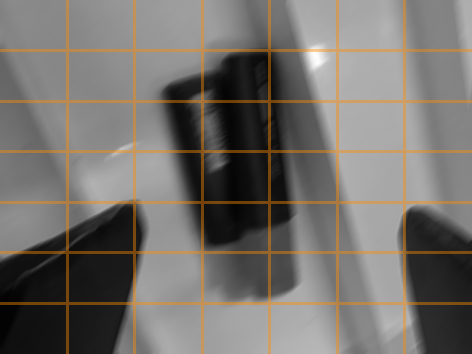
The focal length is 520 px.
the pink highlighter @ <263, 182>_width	0.02 m.
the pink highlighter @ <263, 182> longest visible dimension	0.11 m.
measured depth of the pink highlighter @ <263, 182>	0.23 m.
